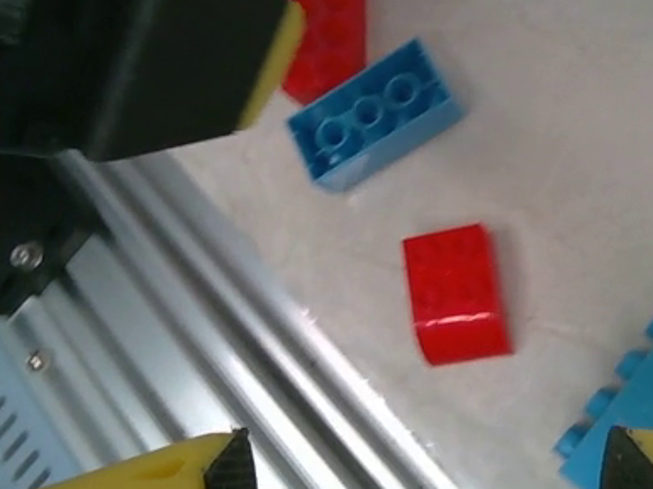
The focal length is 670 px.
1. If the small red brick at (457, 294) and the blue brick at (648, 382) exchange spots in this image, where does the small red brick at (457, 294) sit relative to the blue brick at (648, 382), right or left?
Right.
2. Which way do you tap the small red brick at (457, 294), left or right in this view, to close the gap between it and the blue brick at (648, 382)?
Right.
